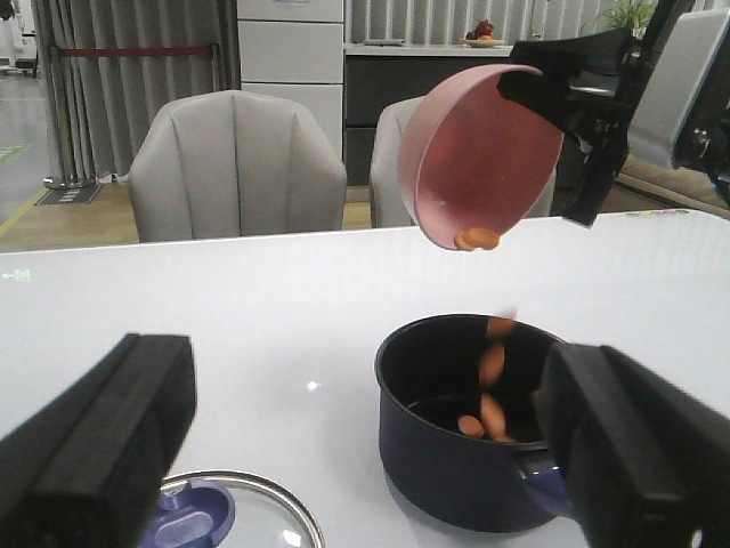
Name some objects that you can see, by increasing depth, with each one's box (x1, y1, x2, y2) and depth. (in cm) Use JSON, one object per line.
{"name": "glass lid", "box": [139, 470, 324, 548], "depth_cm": 34.6}
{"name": "orange food piece", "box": [454, 233, 477, 251], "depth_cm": 39.6}
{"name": "orange food piece", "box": [461, 227, 501, 250], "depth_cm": 40.4}
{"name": "orange food piece", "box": [457, 414, 485, 438], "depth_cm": 48.3}
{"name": "orange food piece", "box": [486, 316, 517, 339], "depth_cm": 48.3}
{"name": "orange food piece", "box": [480, 394, 506, 441], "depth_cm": 48.9}
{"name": "orange food piece", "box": [479, 342, 505, 388], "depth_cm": 49.8}
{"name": "black pot", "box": [375, 314, 558, 532], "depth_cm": 51.1}
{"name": "beige chair", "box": [370, 97, 554, 227], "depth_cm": 133.3}
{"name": "beige chair", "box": [129, 90, 347, 242], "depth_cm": 135.0}

